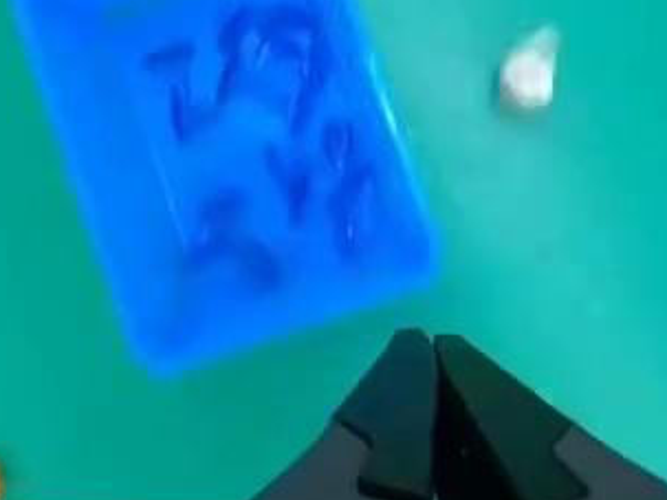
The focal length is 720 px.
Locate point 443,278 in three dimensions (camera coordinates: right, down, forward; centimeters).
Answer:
(4.6, 1.2, 29.8)

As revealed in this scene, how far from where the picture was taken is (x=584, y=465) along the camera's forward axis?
0.065 meters

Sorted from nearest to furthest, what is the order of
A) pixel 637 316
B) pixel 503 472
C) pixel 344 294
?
1. pixel 503 472
2. pixel 344 294
3. pixel 637 316

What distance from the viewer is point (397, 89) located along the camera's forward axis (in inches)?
11.73

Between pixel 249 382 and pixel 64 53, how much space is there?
0.148 meters

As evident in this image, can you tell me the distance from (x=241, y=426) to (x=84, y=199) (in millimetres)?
118

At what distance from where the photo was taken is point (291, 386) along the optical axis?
0.304 m

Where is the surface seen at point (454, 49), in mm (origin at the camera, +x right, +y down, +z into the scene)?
(51, -83, 295)

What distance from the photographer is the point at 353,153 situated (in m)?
0.294

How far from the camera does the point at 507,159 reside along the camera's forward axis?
0.294m

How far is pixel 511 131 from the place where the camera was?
11.56 inches

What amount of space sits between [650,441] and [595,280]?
0.069 metres

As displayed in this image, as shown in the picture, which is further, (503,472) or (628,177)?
(628,177)

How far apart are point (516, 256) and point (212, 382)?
0.138 m

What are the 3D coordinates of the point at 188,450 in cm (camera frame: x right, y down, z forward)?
(-6.2, 8.5, 30.9)

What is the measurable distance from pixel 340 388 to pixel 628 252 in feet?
0.434

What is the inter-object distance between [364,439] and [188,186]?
0.244 meters

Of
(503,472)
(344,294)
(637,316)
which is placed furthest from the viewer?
(637,316)

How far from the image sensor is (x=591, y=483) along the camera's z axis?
0.061m

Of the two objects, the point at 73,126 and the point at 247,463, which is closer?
the point at 73,126

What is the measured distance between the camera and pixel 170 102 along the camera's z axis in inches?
11.88

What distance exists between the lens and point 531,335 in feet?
0.962
